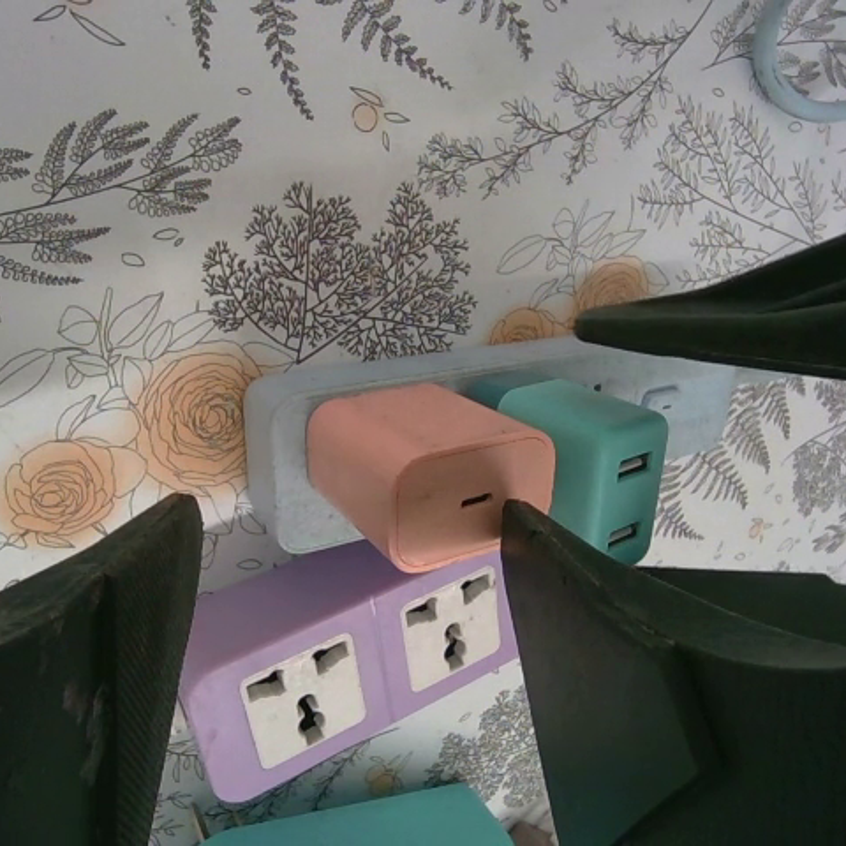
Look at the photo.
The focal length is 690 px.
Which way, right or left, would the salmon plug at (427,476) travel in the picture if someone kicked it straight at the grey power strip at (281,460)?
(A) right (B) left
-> B
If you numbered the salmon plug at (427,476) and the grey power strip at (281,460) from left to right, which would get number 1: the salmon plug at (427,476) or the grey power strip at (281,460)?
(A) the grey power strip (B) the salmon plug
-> A
